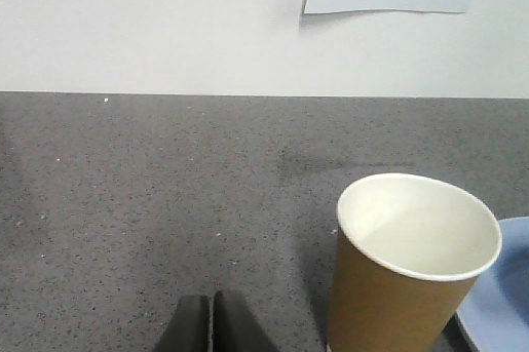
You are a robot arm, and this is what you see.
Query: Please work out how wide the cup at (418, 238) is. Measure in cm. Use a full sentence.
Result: The cup at (418, 238) has a width of 7.5 cm.
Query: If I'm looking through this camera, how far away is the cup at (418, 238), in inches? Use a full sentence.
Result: The camera is separated from the cup at (418, 238) by 12.9 in.
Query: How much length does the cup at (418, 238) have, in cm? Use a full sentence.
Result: The longest side of the cup at (418, 238) is approximately 13.8 cm.
